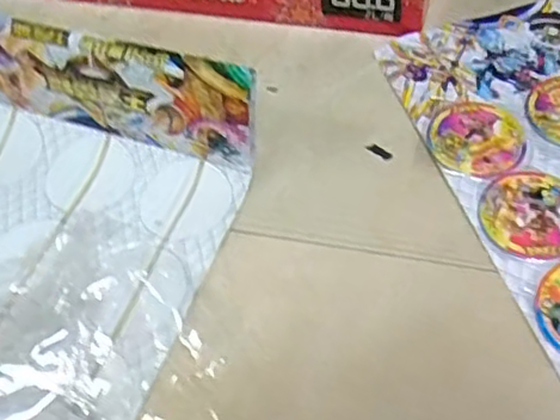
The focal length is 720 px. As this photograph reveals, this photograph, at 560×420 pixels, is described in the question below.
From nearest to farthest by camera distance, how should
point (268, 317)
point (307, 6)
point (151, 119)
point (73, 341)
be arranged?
point (73, 341)
point (268, 317)
point (151, 119)
point (307, 6)

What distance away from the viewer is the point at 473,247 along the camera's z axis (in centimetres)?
63.4

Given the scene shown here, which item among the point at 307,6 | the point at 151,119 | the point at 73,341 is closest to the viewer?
the point at 73,341

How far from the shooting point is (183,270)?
0.653 metres

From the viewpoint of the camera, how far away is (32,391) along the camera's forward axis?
53.5 centimetres

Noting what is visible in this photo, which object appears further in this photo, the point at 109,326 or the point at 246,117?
the point at 246,117

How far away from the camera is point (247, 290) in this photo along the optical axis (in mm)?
638

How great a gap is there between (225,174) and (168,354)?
0.189 metres

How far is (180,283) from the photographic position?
2.100 feet

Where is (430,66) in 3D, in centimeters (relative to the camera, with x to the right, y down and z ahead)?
(16.3, -15.6, 76.1)

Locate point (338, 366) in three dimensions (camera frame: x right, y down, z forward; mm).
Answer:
(49, 130, 592)

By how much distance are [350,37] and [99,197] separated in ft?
1.086

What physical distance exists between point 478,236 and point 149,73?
0.334 meters

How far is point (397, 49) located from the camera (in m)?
0.783

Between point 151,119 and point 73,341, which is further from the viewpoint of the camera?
point 151,119

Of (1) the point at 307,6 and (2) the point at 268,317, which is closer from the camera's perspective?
(2) the point at 268,317

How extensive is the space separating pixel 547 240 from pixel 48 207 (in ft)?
1.563

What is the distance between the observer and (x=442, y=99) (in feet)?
2.400

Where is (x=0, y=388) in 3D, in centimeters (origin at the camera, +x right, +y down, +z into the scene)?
(-19.5, 12.5, 52.6)

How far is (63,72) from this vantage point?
0.706 metres

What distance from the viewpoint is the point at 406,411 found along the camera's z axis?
0.567 meters

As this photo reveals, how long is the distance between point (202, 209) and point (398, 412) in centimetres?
26.4

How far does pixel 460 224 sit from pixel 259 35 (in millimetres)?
339
